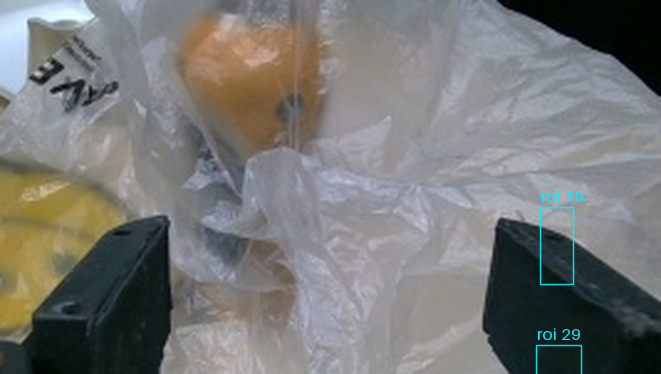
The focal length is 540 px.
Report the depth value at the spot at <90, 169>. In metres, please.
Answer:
0.231 metres
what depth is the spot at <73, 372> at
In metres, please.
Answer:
0.062 metres
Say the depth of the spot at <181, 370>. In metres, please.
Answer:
0.220 metres
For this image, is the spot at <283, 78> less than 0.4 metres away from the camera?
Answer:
yep
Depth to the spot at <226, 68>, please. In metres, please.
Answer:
0.177 metres
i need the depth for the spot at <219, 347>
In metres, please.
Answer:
0.231 metres
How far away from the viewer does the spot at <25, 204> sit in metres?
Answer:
0.220 metres
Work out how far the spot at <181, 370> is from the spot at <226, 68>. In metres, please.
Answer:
0.128 metres
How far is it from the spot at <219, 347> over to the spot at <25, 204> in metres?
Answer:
0.104 metres
